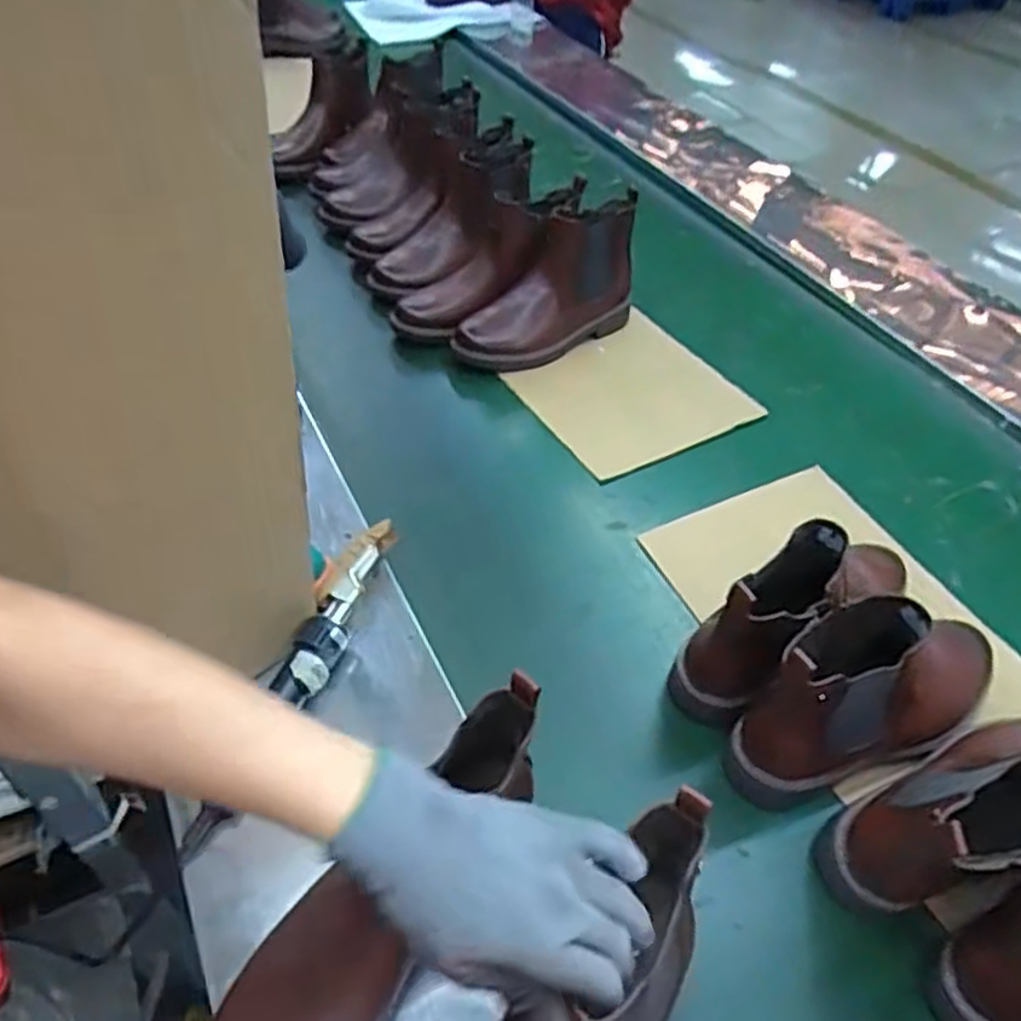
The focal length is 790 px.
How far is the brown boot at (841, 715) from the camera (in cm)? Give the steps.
Edge pixels: (723, 766), (992, 649)
True span ≈ 23.7 cm
Span in pixels = √((992 − 723)² + (766 − 649)²) = 293 px
Distance = focal length × true span ÷ span in pixels = 790 × 23.7 ÷ 293 = 63.9 cm
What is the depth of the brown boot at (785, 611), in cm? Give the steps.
Edge pixels: (675, 707), (884, 547)
True span ≈ 23.1 cm
Span in pixels = √((884 − 675)² + (707 − 547)²) = 263 px
Distance = focal length × true span ÷ span in pixels = 790 × 23.1 ÷ 263 = 69.4 cm
